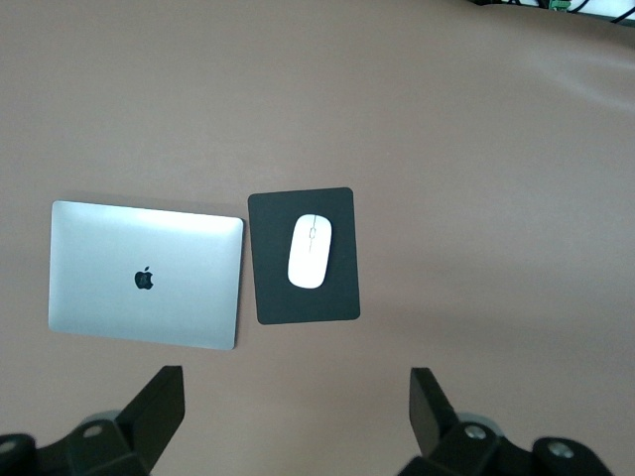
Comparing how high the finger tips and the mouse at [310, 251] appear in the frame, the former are lower.
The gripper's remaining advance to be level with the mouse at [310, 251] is 42.7 cm.
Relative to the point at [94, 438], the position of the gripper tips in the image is higher.
